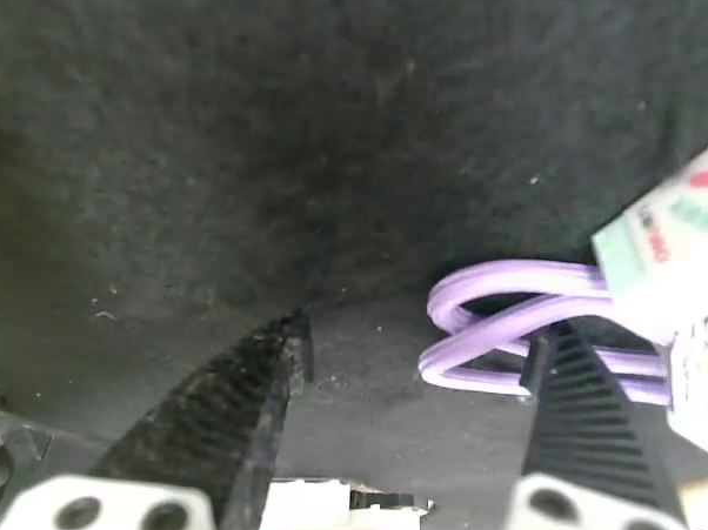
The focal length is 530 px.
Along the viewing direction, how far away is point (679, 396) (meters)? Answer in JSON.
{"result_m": 0.120}
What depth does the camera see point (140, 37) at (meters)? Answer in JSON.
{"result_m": 0.076}
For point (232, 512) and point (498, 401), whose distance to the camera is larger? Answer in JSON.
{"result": "point (498, 401)"}
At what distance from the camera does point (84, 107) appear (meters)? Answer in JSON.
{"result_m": 0.086}
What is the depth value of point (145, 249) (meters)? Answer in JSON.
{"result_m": 0.115}
